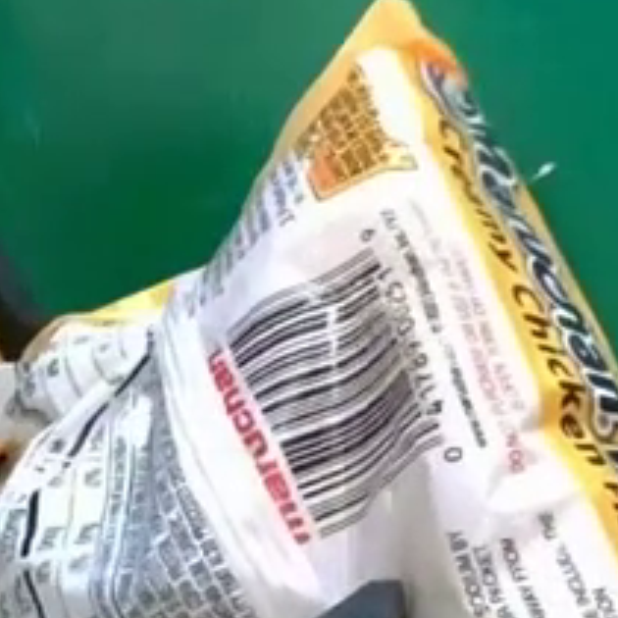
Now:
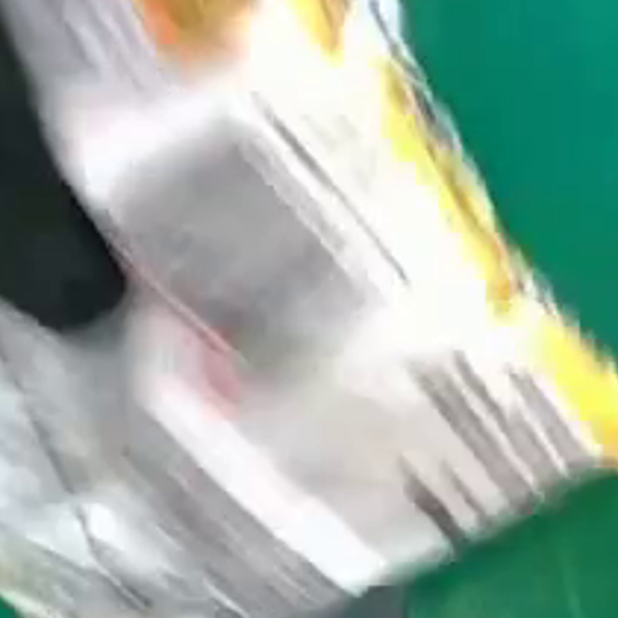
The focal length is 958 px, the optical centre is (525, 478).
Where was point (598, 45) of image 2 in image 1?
out of view
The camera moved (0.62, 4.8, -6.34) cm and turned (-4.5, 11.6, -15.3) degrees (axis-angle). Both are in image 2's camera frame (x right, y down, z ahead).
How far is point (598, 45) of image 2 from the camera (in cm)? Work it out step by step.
Match in image 1: out of view, so can't triangulate
Estimated depth ≈ 19.4 cm
